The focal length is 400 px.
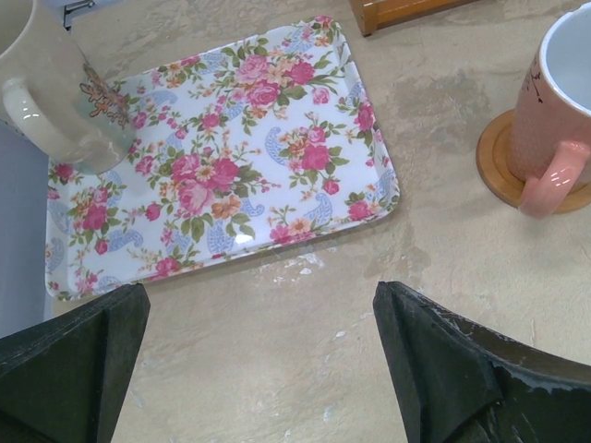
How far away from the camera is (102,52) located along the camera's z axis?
430 mm

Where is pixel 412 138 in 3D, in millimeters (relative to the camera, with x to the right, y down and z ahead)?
(95, -68, 328)

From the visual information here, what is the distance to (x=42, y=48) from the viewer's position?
0.837 feet

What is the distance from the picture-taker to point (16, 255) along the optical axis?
35.1 cm

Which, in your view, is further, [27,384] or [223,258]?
[223,258]

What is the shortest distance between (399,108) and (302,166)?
0.318ft

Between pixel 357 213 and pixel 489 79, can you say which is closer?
pixel 357 213

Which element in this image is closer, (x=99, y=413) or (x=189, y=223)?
(x=99, y=413)

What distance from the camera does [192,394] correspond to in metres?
0.284

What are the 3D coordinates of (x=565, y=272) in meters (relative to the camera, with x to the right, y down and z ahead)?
(0.183, 0.035, 0.272)

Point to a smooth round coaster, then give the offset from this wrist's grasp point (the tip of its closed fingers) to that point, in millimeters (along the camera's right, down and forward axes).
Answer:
[500,175], offset (164, -60, 149)

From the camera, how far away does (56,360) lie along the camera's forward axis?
0.289 feet

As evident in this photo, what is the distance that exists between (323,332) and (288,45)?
0.880 feet

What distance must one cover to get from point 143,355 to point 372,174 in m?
0.228

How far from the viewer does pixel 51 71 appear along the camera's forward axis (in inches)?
10.47

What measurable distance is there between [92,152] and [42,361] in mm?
284

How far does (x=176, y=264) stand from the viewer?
0.319 metres

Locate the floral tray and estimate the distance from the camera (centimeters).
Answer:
[228, 175], 34.0 centimeters

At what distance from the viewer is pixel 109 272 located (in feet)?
1.072
